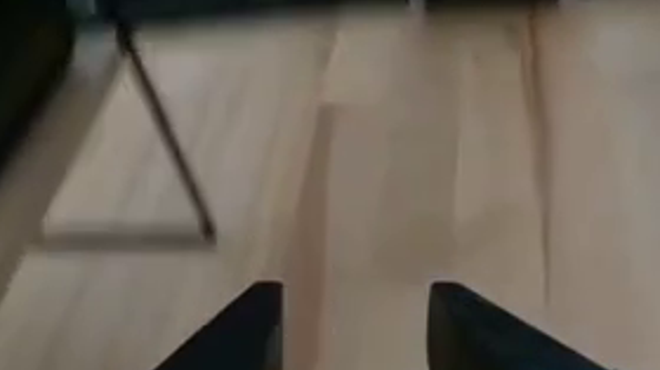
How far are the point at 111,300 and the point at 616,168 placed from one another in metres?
0.297

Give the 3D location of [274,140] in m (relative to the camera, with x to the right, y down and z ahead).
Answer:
(-0.038, -0.030, 0.514)

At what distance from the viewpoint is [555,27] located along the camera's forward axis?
541 millimetres

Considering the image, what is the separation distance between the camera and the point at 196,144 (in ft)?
1.727

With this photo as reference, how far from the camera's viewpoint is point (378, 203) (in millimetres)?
451

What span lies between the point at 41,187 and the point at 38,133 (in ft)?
0.103

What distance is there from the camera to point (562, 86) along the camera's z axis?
0.495 metres

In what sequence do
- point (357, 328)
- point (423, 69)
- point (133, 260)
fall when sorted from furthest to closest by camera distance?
point (423, 69) > point (133, 260) > point (357, 328)

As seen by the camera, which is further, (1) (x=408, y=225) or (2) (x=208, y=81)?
(2) (x=208, y=81)

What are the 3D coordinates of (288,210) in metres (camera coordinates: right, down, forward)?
(-0.026, 0.016, 0.462)

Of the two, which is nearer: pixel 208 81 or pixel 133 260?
pixel 133 260

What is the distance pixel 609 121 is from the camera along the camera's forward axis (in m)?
0.465

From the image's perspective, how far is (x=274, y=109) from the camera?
0.538m

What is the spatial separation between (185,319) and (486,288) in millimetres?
162

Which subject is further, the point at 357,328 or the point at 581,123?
the point at 581,123

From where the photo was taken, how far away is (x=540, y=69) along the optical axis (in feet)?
1.673

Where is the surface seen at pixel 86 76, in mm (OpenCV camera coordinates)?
(-110, -49, 338)

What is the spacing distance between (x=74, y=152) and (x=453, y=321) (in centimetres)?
25.2

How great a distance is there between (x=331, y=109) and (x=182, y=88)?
0.126 m

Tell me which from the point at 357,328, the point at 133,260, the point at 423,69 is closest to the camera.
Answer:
the point at 357,328

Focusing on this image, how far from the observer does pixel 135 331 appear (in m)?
0.416

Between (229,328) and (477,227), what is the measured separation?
0.350 meters

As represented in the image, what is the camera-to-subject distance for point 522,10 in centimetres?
56.3
